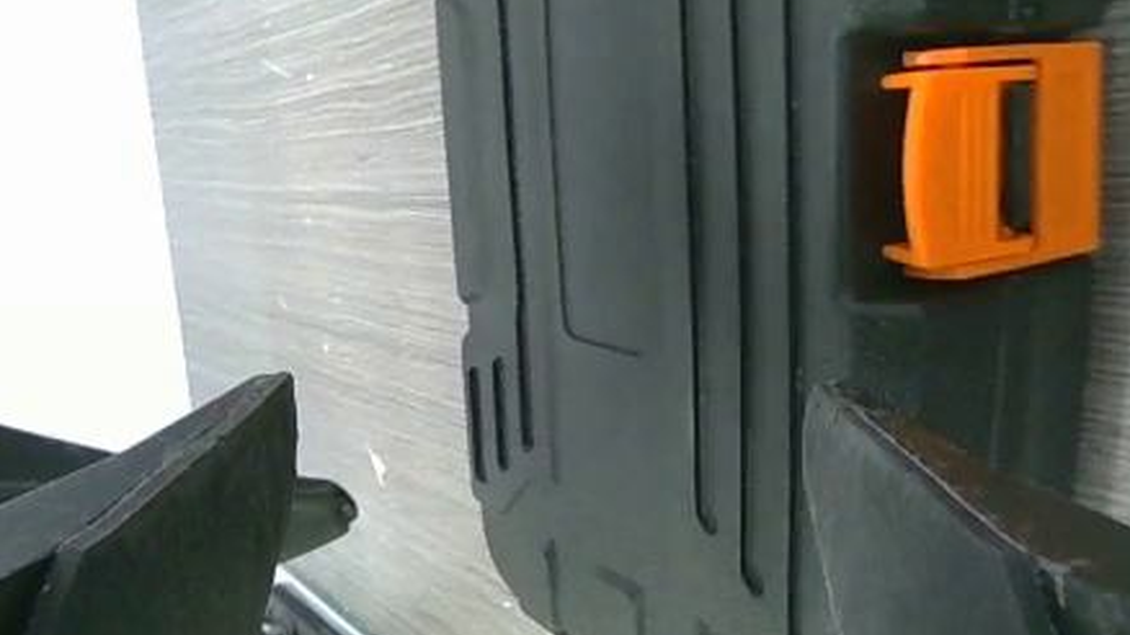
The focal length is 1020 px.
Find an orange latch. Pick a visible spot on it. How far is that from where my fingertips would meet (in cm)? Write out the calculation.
Where the fingertips would meet: pixel (546, 396), depth ≈ 14.9 cm
Orange latch: pixel (963, 238), depth ≈ 15.8 cm
Forward = object depth - fingertip depth = 15.8 - 14.9 = 0.9 cm
Right of the fingertips ≈ 6.5 cm
Down from the fingertips ≈ -2.3 cm
Straight-line distance = sqrt(forward^2 + right^2 + down^2) = sqrt(0.9^2 + 6.5^2 + (-2.3)^2) = 7.0 cm
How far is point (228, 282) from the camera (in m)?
0.642
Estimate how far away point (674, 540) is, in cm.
20.6
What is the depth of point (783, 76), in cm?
16.5
